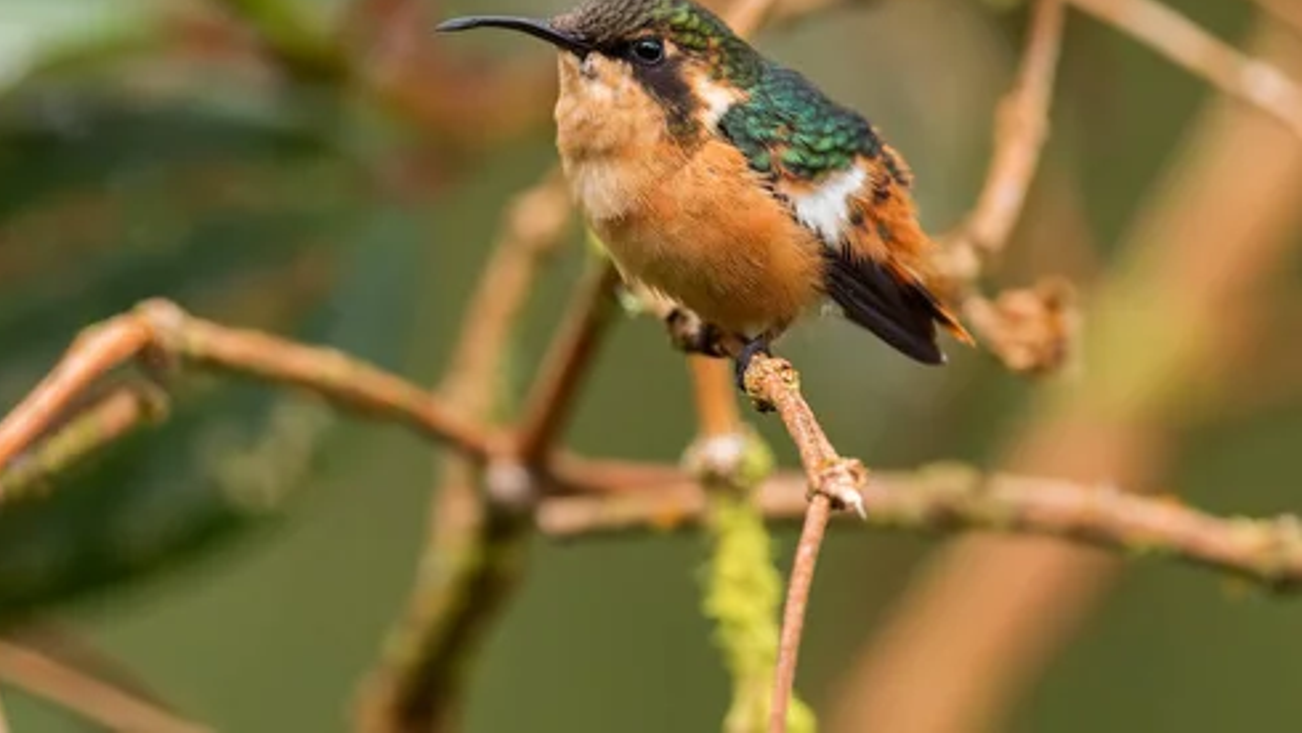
- am i right that point [902, 304] is further from camera than point [378, 229]
- no
- Find the depth of the hummingbird @ [732, 181].
- 358 millimeters
- Find the depth of point [83, 179].
- 520 millimeters
- Could you estimate how far point [726, 468] is from the camera?
- 389 millimeters
- Work out how far the hummingbird @ [732, 181] is from point [902, 304].
- 26 millimeters
